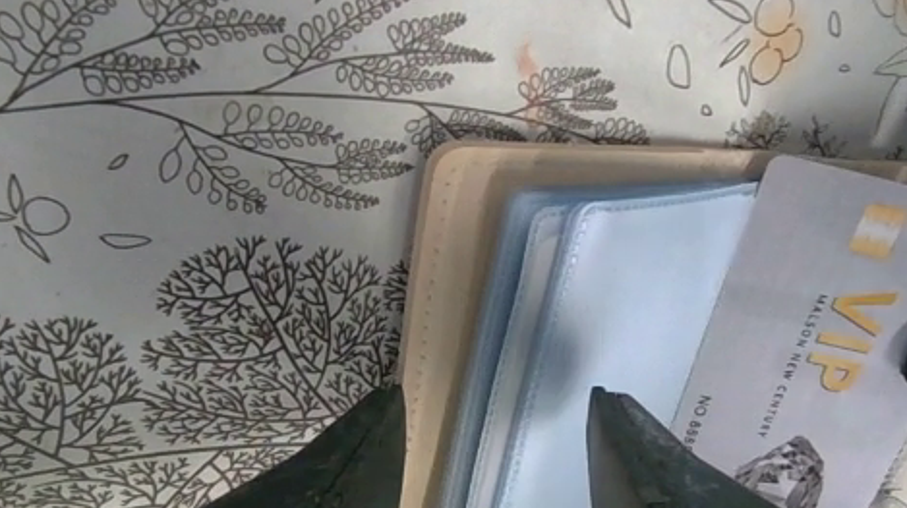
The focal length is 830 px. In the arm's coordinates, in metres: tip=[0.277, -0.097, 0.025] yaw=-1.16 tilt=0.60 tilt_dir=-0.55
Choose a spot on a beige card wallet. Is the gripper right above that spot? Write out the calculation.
Beige card wallet: at (559, 300)
Spot straight below the gripper: (479, 386)
Gap right in the image ≈ 0.014 m
Gap up in the image ≈ 0.017 m
Image right, in the arm's axes = (cos(yaw), sin(yaw)) = (cos(-1.16), sin(-1.16)) = (0.399, -0.917)
Image up, in the arm's axes = (-sin(yaw), cos(yaw)) = (0.917, 0.399)
Move = gap right * image right + gap up * image up = 0.014 * (0.399, -0.917) + 0.017 * (0.917, 0.399) = (0.021, -0.006) m
New position = tip + move = (0.277, -0.097) + (0.021, -0.006) = (0.298, -0.103) m
Distance to move = sqrt(0.021^2 + (-0.006)^2) = 0.022 m
Lined up (within 0.02 m)? 0.022 >= 0.02, so no
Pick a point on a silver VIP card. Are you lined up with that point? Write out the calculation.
Silver VIP card: at (832, 327)
Spot straight below the gripper: (479, 386)
Gap right in the image ≈ 0.080 m
Gap up in the image ≈ -0.006 m, after correcting for the viewing angle (in raw pixels, the point is above the landing spot)
Image right, in the arm's axes = (cos(yaw), sin(yaw)) = (cos(-1.16), sin(-1.16)) = (0.399, -0.917)
Image up, in the arm's axes = (-sin(yaw), cos(yaw)) = (0.917, 0.399)
Move = gap right * image right + gap up * image up = 0.080 * (0.399, -0.917) + (-0.006) * (0.917, 0.399) = (0.026, -0.076) m
New position = tip + move = (0.277, -0.097) + (0.026, -0.076) = (0.303, -0.173) m
Distance to move = sqrt(0.026^2 + (-0.076)^2) = 0.080 m
Lined up (within 0.02 m)? 0.080 >= 0.02, so no
